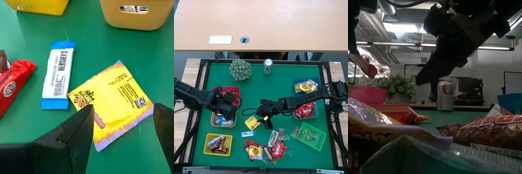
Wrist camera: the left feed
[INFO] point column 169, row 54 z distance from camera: 193 millimetres
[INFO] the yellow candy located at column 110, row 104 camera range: 171 millimetres
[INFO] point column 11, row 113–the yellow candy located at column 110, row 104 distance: 119 millimetres
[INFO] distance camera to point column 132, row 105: 168 millimetres
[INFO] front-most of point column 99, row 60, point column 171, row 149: Point column 171, row 149
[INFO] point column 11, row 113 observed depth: 200 millimetres
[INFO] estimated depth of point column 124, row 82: 180 millimetres
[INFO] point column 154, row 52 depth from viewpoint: 199 millimetres
